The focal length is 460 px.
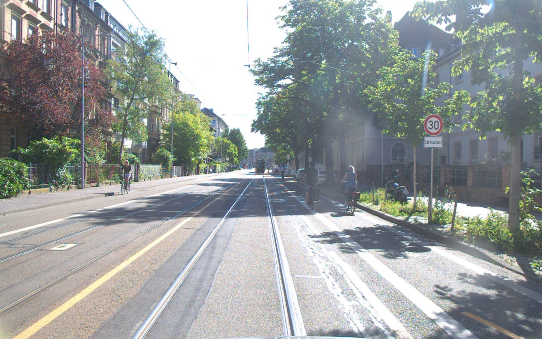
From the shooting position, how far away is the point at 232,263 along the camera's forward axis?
7.22m

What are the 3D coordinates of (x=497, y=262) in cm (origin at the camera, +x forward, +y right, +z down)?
(814, 397, 162)

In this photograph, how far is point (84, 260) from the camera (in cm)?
740

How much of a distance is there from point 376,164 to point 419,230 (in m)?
25.3

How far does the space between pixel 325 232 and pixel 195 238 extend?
3.21m

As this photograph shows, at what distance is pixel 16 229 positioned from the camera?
1081cm

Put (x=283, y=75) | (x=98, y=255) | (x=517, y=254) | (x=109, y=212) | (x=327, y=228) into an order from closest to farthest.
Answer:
1. (x=98, y=255)
2. (x=517, y=254)
3. (x=327, y=228)
4. (x=109, y=212)
5. (x=283, y=75)

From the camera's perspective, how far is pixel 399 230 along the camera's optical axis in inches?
478

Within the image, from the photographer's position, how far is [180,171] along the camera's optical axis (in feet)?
202

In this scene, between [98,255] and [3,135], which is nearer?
[98,255]

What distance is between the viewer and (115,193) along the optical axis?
2541cm

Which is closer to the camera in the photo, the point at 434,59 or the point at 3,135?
the point at 434,59

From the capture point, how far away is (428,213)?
44.3 feet

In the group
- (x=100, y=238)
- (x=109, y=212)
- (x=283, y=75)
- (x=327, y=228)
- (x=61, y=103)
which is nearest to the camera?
(x=100, y=238)

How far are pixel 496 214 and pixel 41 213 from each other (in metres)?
13.3

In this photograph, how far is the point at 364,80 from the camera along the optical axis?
29957 mm

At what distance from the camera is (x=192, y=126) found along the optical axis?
6532cm

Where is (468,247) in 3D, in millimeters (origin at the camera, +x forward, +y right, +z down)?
(9326, 3949, 1583)

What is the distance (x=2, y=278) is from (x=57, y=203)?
13051 millimetres

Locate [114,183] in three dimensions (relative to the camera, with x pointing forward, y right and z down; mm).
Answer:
(33113, -11673, 1176)

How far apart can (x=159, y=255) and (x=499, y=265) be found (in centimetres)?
590

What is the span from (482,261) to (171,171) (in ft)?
161

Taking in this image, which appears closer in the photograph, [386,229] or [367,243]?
[367,243]
